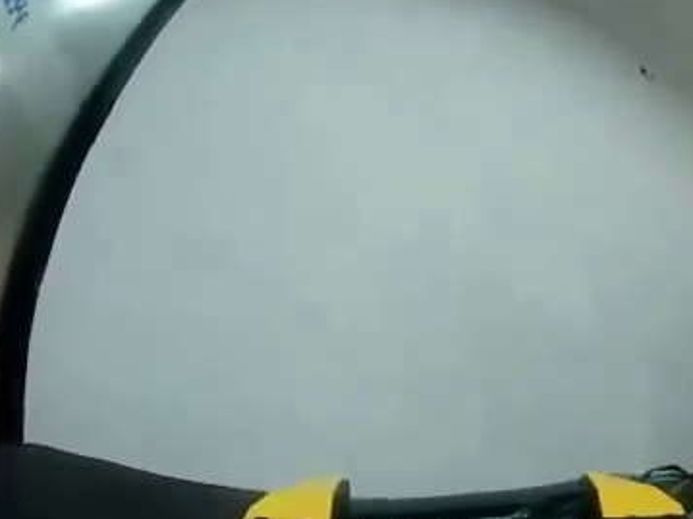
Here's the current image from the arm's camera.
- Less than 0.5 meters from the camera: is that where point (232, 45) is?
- No.
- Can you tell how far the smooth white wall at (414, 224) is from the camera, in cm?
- About 77 centimeters.
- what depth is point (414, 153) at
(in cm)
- About 83 centimeters.
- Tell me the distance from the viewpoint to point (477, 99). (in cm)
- About 93 centimeters.
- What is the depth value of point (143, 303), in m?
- About 0.63 meters.
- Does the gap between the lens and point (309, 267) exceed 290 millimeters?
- Yes.
